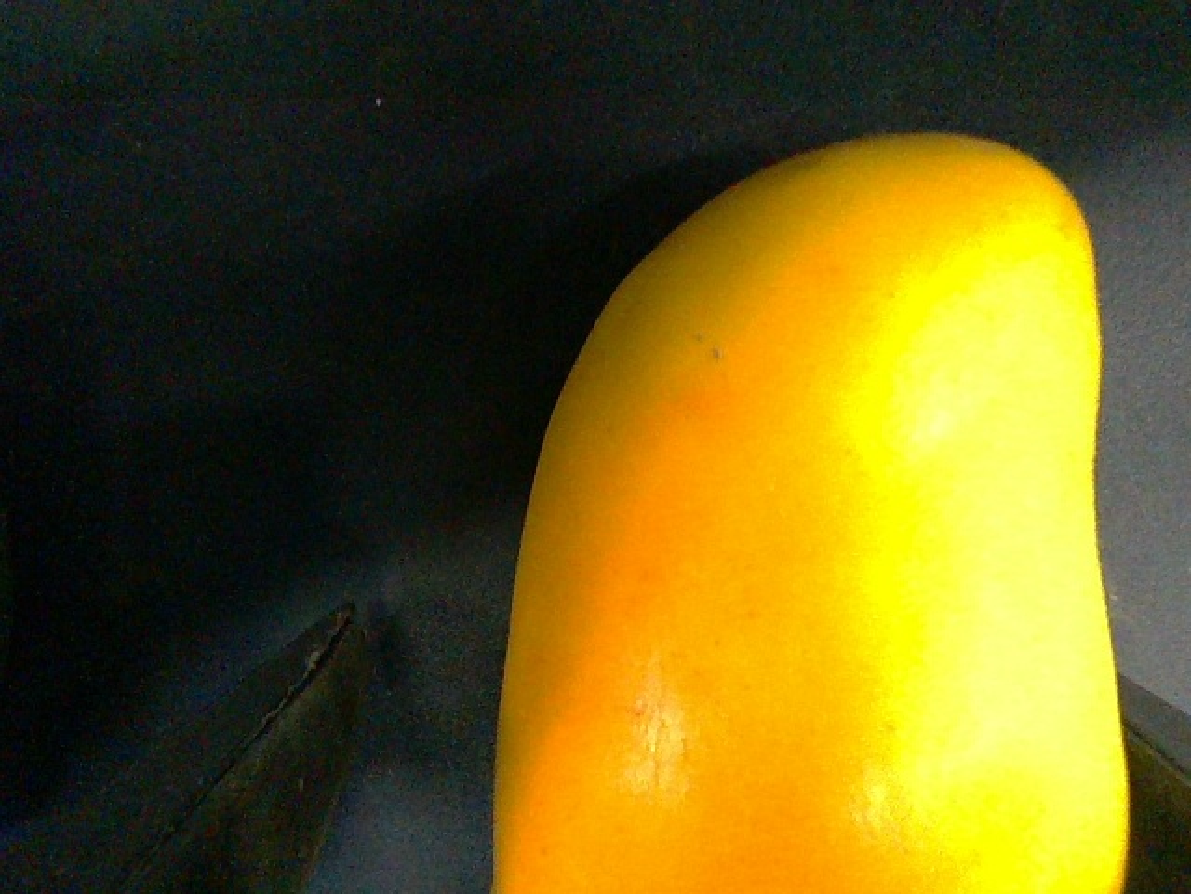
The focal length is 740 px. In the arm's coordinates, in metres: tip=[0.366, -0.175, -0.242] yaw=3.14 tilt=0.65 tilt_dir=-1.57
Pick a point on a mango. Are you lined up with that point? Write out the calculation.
Mango: pixel (808, 665)
Where the gripper would land if lowered vertically: (654, 621)
Gap right in the image ≈ 0.009 m
Gap up in the image ≈ 0.000 m
Image right, in the arm's axes = (cos(yaw), sin(yaw)) = (cos(3.14), sin(3.14)) = (-1.000, 0.002)
Image up, in the arm's axes = (-sin(yaw), cos(yaw)) = (-0.002, -1.000)
Move = gap right * image right + gap up * image up = 0.009 * (-1.000, 0.002) + 0.000 * (-0.002, -1.000) = (-0.009, 0.000) m
Target = tip + move = (0.366, -0.175) + (-0.009, 0.000) = (0.357, -0.175) m
Distance to move = sqrt((-0.009)^2 + 0.000^2) = 0.009 m
Lined up (within 0.02 m)? 0.009 < 0.02, so yes
